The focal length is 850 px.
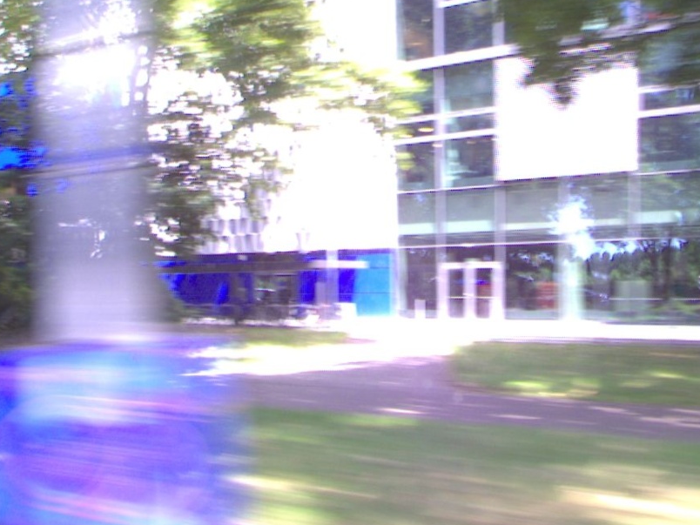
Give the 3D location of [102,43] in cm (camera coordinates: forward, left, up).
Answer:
(274, 77, 65)

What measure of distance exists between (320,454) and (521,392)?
26.8 ft

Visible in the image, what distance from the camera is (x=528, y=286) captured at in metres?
48.9

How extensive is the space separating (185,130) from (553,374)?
14.2 meters

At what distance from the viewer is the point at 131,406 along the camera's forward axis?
259cm

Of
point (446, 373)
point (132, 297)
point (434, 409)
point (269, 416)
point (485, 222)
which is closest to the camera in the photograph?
point (132, 297)

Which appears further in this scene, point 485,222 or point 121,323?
point 485,222

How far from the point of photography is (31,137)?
2434cm

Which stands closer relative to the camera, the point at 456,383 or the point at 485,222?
the point at 456,383

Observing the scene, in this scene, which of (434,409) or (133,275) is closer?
(133,275)

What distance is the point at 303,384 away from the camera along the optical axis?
51.7ft

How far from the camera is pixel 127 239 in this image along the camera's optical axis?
279 centimetres

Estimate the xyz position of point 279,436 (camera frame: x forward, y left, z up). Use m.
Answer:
(8.04, 0.66, -1.58)

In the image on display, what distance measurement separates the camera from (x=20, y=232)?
2469cm

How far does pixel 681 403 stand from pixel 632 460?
6545 millimetres

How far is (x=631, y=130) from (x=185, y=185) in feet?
52.3

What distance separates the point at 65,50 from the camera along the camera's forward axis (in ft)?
9.01

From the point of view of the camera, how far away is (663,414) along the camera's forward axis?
1119 cm

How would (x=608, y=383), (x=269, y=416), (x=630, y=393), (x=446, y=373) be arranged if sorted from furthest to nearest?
(x=446, y=373)
(x=608, y=383)
(x=630, y=393)
(x=269, y=416)

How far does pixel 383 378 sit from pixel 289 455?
9.56 meters

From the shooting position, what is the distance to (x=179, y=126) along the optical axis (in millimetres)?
26622

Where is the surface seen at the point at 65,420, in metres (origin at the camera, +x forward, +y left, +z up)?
(2.53, 0.83, -0.45)

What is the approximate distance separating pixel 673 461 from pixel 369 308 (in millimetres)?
30151
